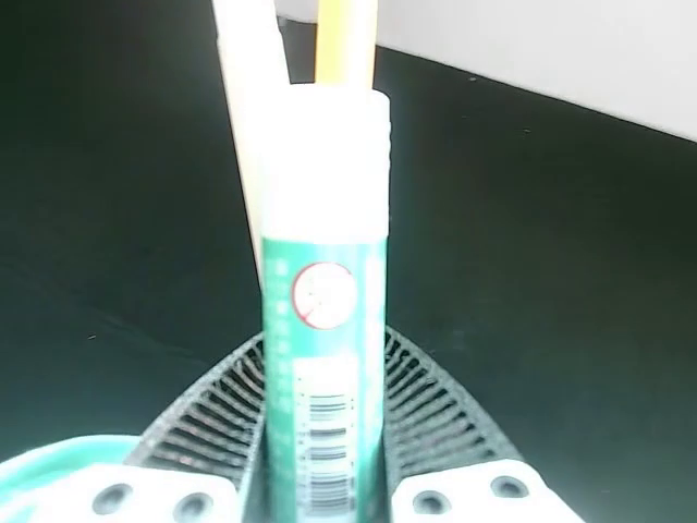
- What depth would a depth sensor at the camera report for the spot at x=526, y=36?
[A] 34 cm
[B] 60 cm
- [A]
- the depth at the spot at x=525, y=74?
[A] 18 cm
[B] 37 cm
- [B]
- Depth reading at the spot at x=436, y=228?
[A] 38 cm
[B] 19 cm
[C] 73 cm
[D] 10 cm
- [A]
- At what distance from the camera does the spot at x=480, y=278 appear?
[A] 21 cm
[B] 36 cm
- [B]
